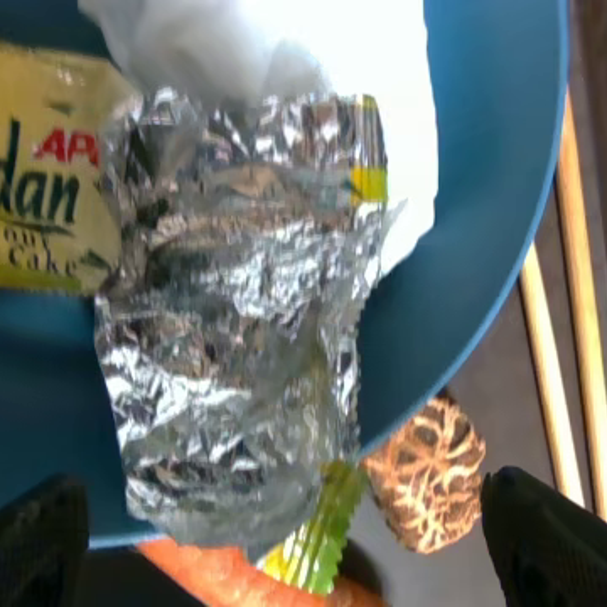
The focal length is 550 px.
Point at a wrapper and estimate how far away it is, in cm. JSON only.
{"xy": [243, 184], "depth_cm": 11.1}
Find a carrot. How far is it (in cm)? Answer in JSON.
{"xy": [213, 572], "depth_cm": 14.0}
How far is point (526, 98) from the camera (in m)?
0.14
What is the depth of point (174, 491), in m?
0.11
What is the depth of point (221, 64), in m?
0.12
